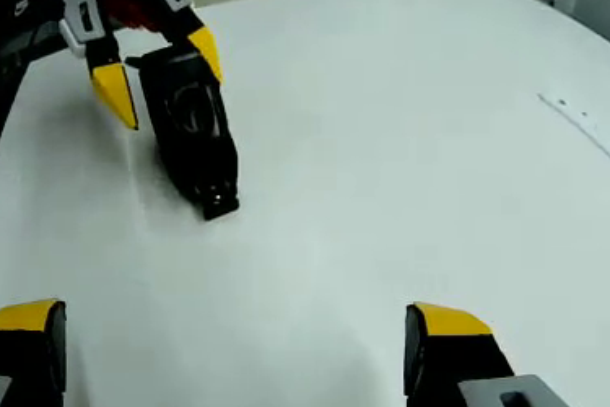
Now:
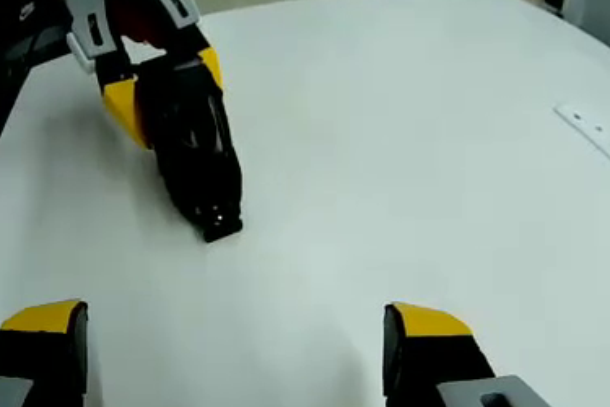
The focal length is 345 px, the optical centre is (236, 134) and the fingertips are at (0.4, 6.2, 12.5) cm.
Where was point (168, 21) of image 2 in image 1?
[162, 5]
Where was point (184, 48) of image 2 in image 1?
[182, 40]
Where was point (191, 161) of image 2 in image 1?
[189, 145]
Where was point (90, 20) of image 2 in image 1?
[81, 8]
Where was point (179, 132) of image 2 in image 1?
[180, 118]
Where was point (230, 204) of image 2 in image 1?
[227, 184]
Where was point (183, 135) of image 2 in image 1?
[184, 121]
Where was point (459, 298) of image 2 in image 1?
[459, 286]
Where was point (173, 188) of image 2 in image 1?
[172, 171]
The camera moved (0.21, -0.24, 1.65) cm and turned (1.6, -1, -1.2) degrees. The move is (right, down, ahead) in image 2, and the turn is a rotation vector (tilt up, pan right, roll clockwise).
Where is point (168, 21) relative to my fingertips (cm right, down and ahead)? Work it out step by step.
Same point in image 1: (162, 5)
Lens distortion: small
Without the rotation = (162, 5) rotated by (-1.6, 1, 1.2) degrees = (172, 15)
Disparity in y = 15 - 21 = -6 px, too small to triangulate
Depth by eye ≈ 25.3 cm
Right of the camera ≈ -5.3 cm
Down from the camera ≈ -8.7 cm
From the fingertips = (right, down, depth) - fingertips = (-5.3, -8.7, 25.3) - (0.4, 6.2, 12.5) = (-5.7, -14.9, 12.8) cm
If I closed now, would that point be between the fingertips? no
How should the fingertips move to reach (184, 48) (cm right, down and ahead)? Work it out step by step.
Same point in image 1: (182, 40)
Lens distortion: small
Without the rotation = (182, 40) rotated by (-1.6, 1, 1.2) degrees = (190, 49)
Disparity in x = 190 - 184 = 6 px, too small to triangulate
Depth by eye ≈ 25.5 cm
Right of the camera ≈ -4.0 cm
Down from the camera ≈ -6.6 cm
From the fingertips = (right, down, depth) - fingertips = (-4.0, -6.6, 25.5) - (0.4, 6.2, 12.5) = (-4.4, -12.8, 13.0) cm
If I closed now, would that point be between the fingertips? no
